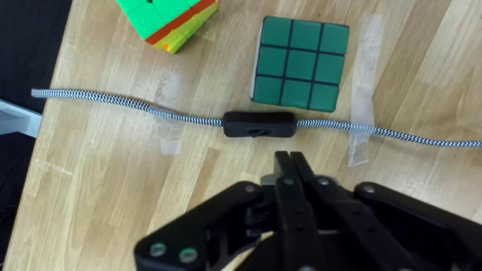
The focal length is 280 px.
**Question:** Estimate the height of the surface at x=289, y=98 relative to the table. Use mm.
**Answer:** 57

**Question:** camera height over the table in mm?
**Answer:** 237

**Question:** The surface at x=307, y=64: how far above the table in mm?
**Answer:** 56

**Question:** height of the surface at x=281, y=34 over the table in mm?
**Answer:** 57

